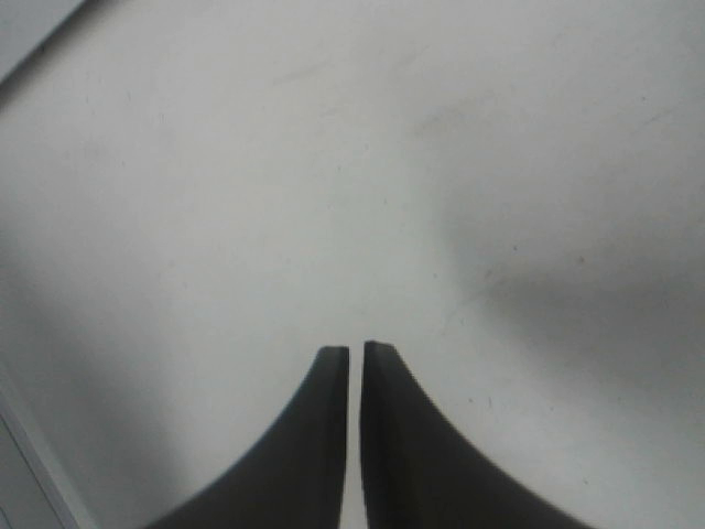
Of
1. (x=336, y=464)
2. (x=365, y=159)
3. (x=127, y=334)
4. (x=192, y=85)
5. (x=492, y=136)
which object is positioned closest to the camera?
(x=336, y=464)

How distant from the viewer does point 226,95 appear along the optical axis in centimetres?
22.3

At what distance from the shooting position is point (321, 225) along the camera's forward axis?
0.660 feet

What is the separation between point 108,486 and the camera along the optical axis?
270 millimetres

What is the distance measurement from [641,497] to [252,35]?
0.201 meters

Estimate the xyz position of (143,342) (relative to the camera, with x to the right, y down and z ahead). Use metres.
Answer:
(-0.094, 0.045, 0.250)

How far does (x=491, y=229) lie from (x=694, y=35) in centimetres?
7.2

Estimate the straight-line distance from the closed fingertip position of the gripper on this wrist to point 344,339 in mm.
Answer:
77

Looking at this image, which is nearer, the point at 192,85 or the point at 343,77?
the point at 343,77

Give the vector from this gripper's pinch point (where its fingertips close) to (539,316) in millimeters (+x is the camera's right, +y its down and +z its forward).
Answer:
(55, -10, 43)

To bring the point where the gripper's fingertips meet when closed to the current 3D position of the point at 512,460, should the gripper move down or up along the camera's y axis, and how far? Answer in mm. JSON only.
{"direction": "down", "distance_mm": 35}

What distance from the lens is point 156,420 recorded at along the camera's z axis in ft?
0.810

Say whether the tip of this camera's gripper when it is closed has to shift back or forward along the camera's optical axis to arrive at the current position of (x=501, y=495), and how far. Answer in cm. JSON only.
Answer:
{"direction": "back", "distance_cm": 5.5}

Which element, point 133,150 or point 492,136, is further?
point 133,150

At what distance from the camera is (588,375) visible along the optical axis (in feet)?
0.515

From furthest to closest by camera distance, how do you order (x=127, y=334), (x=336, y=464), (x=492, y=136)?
(x=127, y=334) → (x=492, y=136) → (x=336, y=464)

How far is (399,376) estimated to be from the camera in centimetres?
10.0

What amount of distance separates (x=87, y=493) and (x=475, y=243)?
0.781 feet

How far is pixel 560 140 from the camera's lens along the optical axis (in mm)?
159

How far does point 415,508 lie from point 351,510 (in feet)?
0.492

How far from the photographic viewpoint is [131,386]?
25.8 cm

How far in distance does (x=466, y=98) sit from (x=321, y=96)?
0.181 feet

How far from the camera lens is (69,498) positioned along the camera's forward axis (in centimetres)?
28.8

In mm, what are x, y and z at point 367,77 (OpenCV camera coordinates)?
(5, -57, 190)

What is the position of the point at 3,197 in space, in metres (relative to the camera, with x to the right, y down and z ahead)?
(-0.190, -0.025, 0.303)

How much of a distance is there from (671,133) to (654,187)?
0.014m

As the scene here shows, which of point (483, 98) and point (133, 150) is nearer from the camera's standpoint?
point (483, 98)
